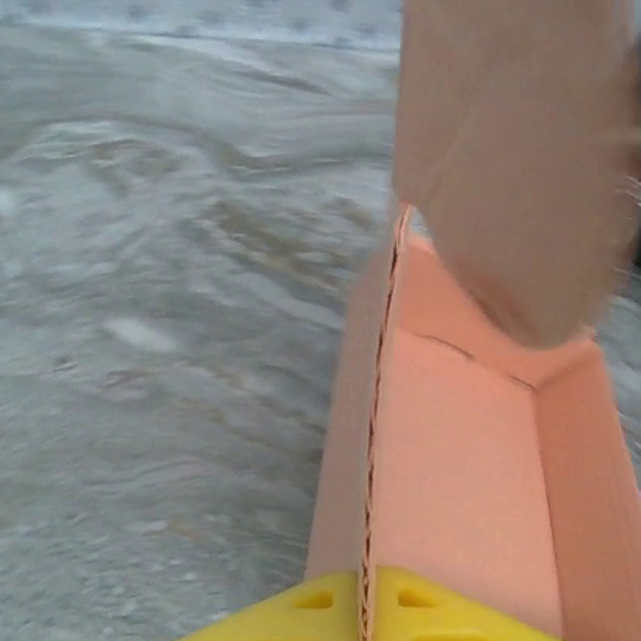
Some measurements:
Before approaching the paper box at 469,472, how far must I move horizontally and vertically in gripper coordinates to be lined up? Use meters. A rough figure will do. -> Right 0.04m, then down 0.07m.
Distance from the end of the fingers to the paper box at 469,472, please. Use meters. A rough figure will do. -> 0.16m.
